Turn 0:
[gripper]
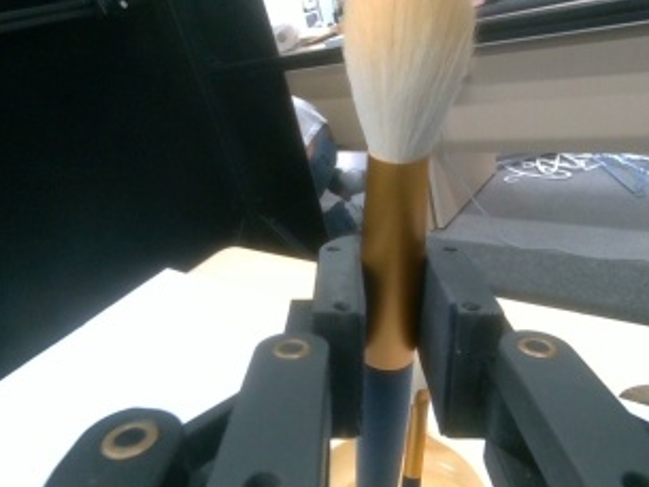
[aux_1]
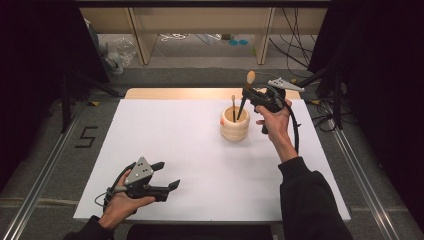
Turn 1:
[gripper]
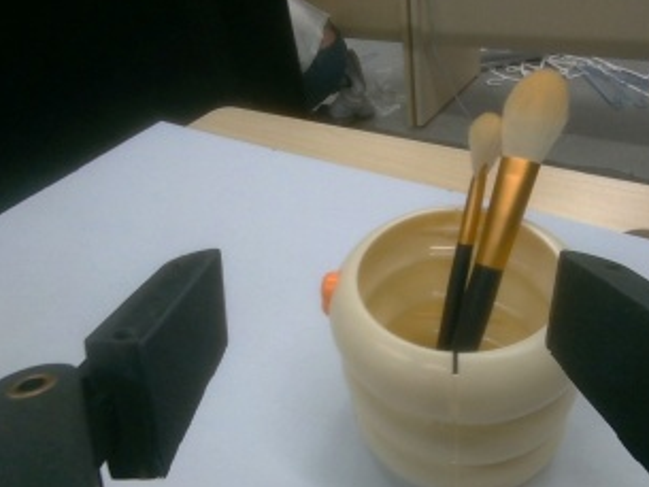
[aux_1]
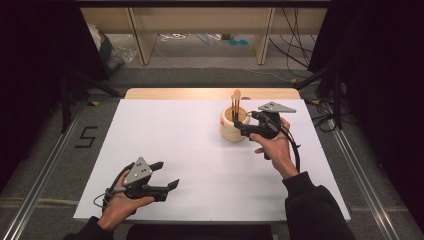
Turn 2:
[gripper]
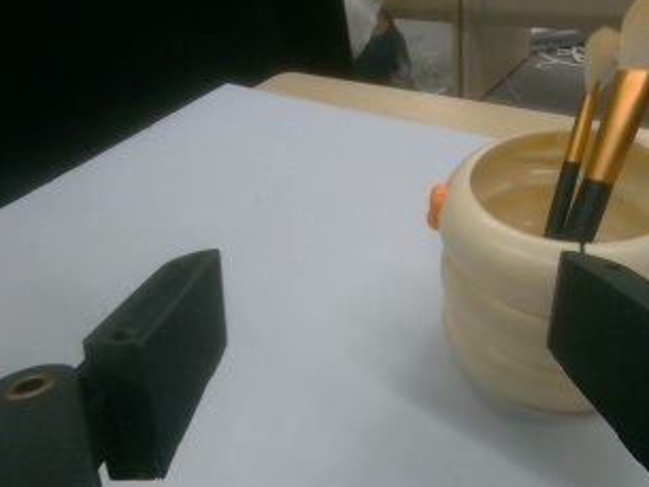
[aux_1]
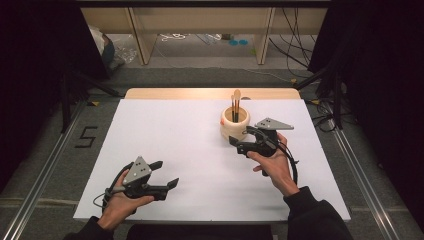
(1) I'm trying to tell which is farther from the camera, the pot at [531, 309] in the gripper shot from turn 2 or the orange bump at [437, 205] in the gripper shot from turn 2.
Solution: The orange bump
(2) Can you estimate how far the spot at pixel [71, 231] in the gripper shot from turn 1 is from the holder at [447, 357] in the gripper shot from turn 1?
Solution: 15.7 inches
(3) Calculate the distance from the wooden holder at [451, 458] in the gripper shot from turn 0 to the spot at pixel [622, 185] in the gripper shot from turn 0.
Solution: 80.4 inches
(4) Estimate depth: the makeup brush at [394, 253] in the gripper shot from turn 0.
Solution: 3.6 inches
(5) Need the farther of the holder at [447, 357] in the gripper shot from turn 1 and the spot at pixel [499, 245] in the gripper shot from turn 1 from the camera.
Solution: The spot at pixel [499, 245] in the gripper shot from turn 1
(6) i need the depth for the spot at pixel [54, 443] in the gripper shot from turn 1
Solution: 2.1 inches
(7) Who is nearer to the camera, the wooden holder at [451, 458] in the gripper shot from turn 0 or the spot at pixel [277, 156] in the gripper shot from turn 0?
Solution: The wooden holder at [451, 458] in the gripper shot from turn 0
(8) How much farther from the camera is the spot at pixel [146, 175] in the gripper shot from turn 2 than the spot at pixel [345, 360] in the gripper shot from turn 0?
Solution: 15.0 inches
